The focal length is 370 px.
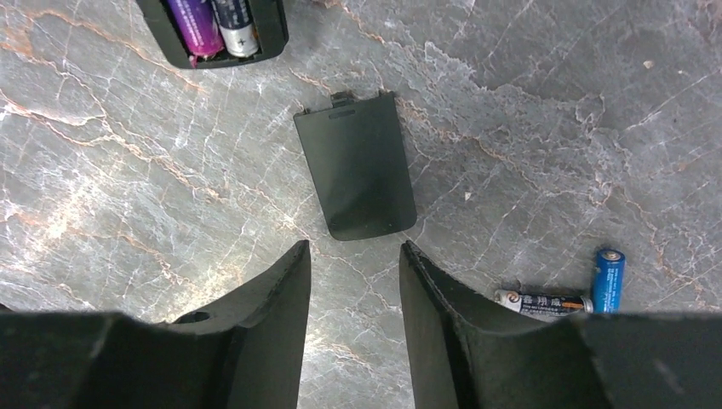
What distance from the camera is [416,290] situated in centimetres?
10.5

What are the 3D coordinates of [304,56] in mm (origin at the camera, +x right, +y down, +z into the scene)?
(-20, -54, 132)

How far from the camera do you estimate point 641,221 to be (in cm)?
15.3

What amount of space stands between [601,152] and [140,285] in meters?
0.22

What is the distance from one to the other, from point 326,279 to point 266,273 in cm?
7.2

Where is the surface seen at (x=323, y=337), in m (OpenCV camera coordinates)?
(-0.018, 0.069, 0.193)

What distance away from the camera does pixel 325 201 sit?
153 millimetres

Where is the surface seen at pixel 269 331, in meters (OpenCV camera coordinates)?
(-0.020, 0.028, 0.082)

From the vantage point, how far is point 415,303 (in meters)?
0.11

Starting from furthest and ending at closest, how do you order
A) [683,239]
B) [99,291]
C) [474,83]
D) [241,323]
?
[99,291], [683,239], [474,83], [241,323]

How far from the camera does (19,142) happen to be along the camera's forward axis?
0.15 metres

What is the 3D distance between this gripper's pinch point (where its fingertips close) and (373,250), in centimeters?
1.9

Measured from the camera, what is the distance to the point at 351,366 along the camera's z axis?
0.20 meters

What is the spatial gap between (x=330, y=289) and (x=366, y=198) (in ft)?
0.18

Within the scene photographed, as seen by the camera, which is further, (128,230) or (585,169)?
(128,230)

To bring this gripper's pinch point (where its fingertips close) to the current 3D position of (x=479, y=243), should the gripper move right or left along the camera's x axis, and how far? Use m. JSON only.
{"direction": "right", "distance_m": 0.055}

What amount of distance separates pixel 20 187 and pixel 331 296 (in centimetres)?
14.9

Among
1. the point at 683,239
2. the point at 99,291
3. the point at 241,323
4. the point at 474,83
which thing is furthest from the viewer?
the point at 99,291

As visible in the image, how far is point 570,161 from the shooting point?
0.470 ft

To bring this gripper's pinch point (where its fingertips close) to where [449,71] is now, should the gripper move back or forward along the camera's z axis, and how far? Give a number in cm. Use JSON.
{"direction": "back", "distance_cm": 1.8}

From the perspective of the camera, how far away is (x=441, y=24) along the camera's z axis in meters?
0.12

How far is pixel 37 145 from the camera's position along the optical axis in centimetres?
15.4

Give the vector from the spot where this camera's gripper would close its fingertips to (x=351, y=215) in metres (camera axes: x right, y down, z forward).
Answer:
(-0.002, -0.013, 0.005)

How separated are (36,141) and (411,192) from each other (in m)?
0.16

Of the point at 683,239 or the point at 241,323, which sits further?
the point at 683,239

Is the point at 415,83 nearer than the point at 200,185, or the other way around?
the point at 415,83

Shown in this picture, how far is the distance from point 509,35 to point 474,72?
0.02m
